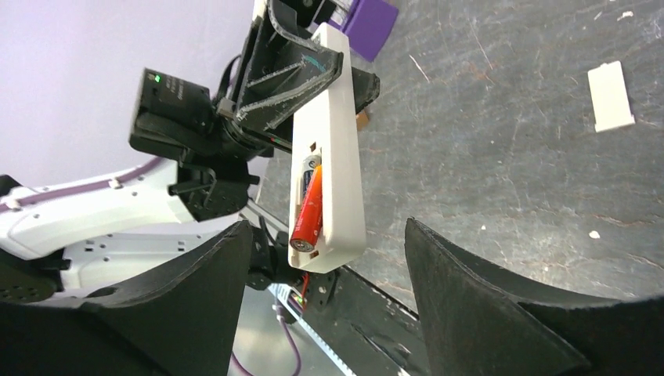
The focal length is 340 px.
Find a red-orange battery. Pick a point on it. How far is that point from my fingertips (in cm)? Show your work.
Where the fingertips would meet: pixel (327, 228), depth: about 14.9 cm
Red-orange battery: pixel (310, 218), depth: about 14.1 cm
Forward = object depth - fingertip depth = 14.1 - 14.9 = -0.8 cm
Right of the fingertips: about -0.7 cm
Down from the fingertips: about -0.5 cm
Distance = sqrt(forward^2 + right^2 + down^2) = sqrt((-0.8)^2 + (-0.7)^2 + (-0.5)^2) = 1.2 cm
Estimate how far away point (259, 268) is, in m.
0.500
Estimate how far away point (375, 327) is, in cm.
44.5
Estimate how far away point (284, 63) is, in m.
0.227
